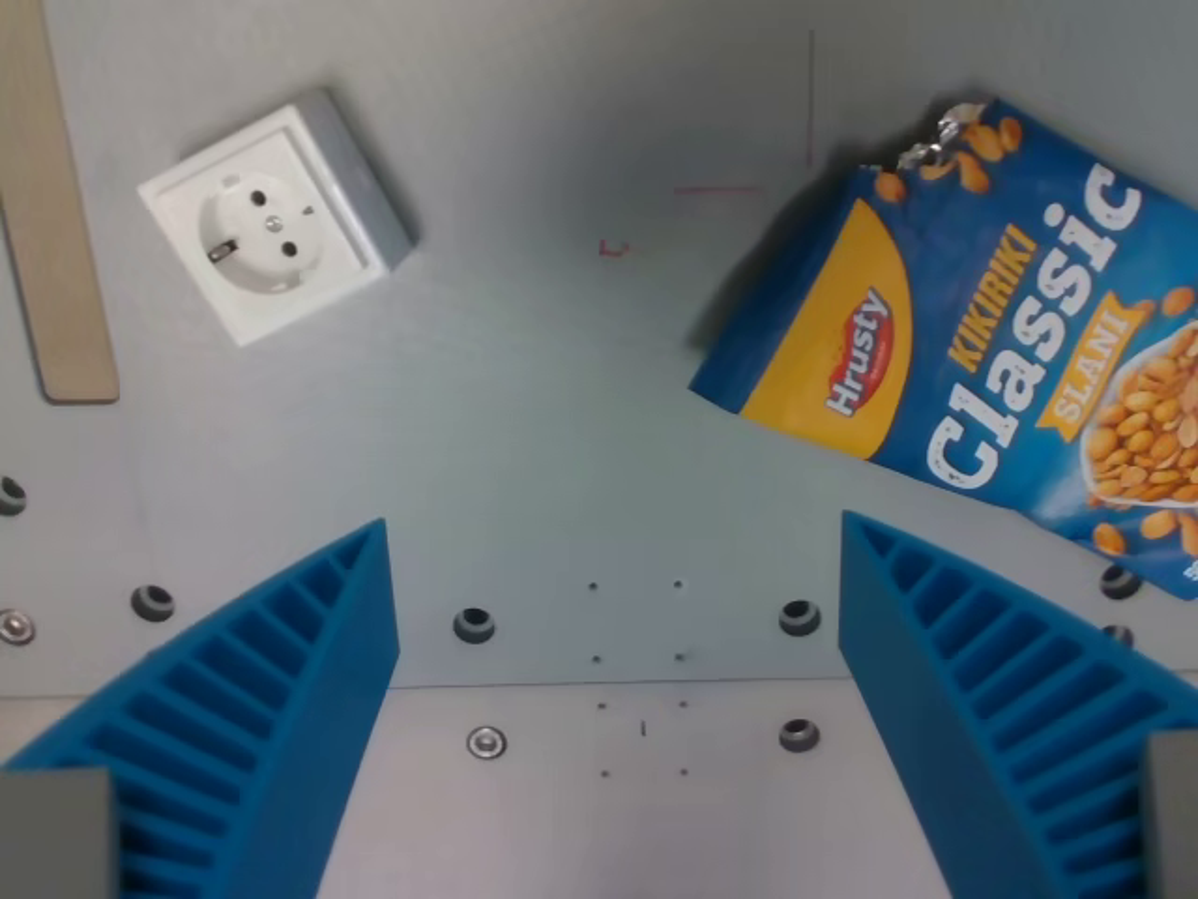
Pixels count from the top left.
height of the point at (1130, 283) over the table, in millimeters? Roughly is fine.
around 37 millimeters
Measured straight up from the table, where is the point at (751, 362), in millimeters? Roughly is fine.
around 36 millimeters
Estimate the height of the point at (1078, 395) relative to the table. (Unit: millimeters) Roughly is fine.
around 33 millimeters
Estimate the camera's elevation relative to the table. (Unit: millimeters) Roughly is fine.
around 423 millimeters
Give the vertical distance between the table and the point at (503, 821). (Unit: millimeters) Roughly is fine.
around 0 millimeters
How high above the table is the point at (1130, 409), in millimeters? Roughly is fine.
around 34 millimeters
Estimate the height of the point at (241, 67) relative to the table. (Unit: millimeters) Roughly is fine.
around 0 millimeters
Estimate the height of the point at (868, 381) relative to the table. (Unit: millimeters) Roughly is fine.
around 34 millimeters
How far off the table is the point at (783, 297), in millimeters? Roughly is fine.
around 33 millimeters
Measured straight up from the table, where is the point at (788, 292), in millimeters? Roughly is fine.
around 33 millimeters
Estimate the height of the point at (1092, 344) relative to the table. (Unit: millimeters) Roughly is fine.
around 35 millimeters
